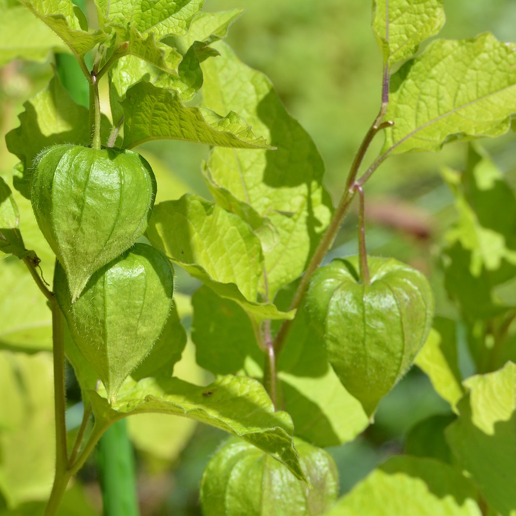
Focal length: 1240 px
1. longest dimension the plant stem seen at <362, 240>
Don't use digits.
Thirty-three millimetres
2. Longest side of the broad leaf seen at <270, 170> — how long? Don't use digits.
Eighty-four millimetres
3. Check whether the broad leaf seen at <270, 170> measures more than 20 millimetres from side to side. Reply YES or NO.
YES
4. Report the point-to-point distance between the ripening fruit husk seen at <371, 322> and the shaded leaf seen at <212, 410>. Don't use digits.
Fifty-eight millimetres
5. I'm about to grab the ripening fruit husk seen at <371, 322>. How wide is it? Don't use digits.
Thirty-seven millimetres
